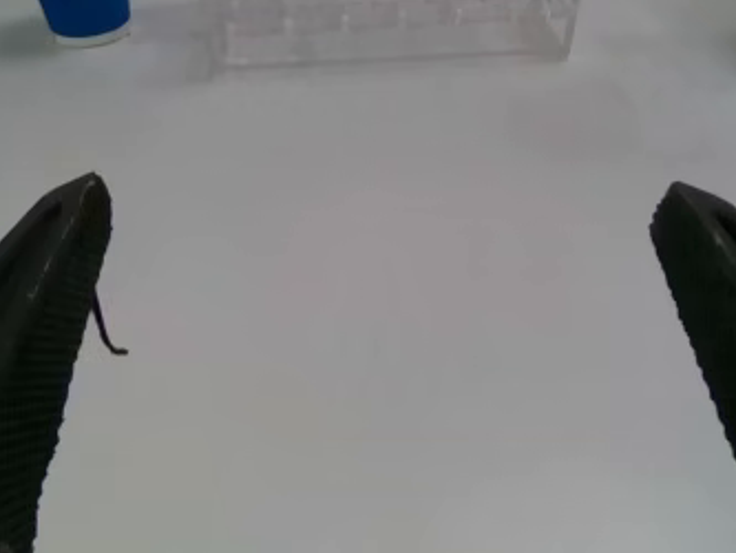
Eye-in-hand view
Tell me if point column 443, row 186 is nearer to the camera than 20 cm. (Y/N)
N.
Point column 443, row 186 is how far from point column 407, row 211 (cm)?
Roughly 2.7 cm.
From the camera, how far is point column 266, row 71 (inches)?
Roughly 18.1 in.
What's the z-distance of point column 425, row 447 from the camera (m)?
Roughly 0.262 m.
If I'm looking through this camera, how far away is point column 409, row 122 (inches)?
Roughly 16.3 in.
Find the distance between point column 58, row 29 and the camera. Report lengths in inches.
Roughly 18.9 in.
